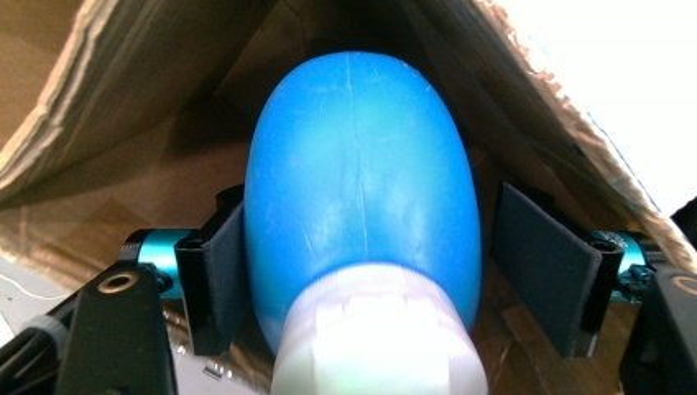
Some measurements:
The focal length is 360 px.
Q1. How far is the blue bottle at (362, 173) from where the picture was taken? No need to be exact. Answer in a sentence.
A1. From where the picture was taken, the blue bottle at (362, 173) is about 7 cm away.

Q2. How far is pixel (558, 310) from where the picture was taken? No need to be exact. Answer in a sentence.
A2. From where the picture was taken, pixel (558, 310) is about 8 cm away.

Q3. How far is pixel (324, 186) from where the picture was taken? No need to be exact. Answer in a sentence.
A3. From where the picture was taken, pixel (324, 186) is about 8 cm away.

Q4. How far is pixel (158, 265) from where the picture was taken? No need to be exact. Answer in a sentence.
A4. From where the picture was taken, pixel (158, 265) is about 7 cm away.

